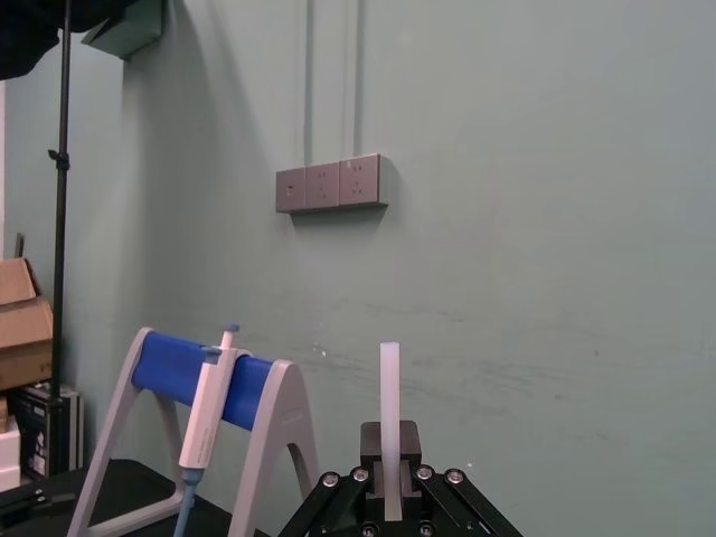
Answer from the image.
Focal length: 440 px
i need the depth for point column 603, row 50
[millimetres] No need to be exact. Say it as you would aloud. Five hundred ninety-nine millimetres
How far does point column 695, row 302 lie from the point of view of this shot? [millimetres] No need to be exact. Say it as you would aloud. Five hundred thirty-eight millimetres
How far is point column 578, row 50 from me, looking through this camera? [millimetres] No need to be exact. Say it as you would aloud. Six hundred seventeen millimetres
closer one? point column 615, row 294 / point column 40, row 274 Point column 615, row 294
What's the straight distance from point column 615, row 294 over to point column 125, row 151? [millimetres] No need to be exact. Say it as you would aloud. One thousand four hundred eighteen millimetres
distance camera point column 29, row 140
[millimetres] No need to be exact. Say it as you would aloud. One thousand nine hundred fifteen millimetres
